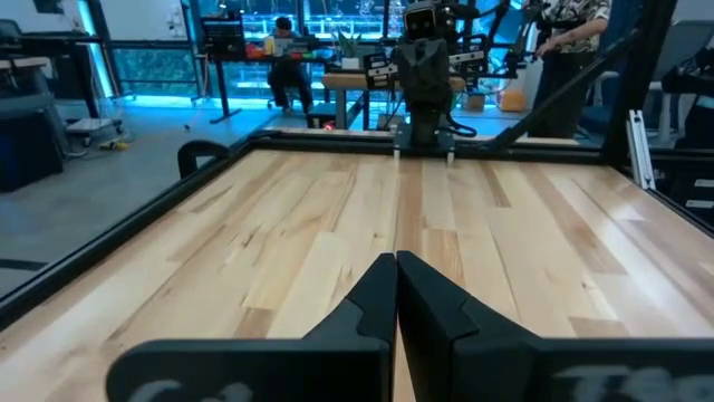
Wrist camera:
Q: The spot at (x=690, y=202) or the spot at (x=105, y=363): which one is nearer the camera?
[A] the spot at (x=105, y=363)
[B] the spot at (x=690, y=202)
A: A
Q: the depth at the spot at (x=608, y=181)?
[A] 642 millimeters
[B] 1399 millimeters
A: A
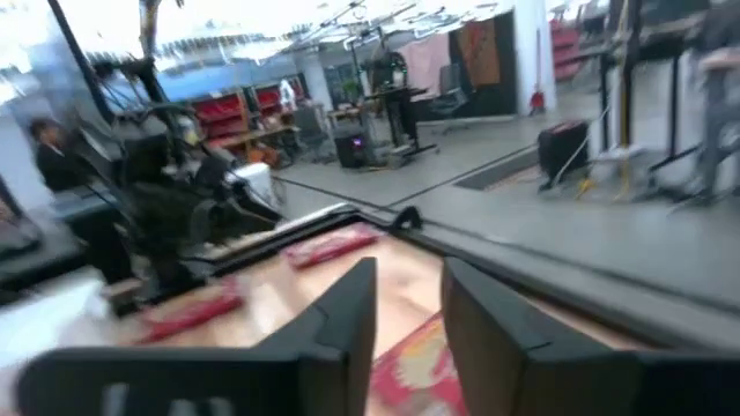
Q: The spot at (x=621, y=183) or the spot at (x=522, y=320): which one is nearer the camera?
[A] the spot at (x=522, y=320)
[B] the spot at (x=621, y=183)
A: A
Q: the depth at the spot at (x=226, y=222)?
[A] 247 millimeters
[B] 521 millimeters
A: B
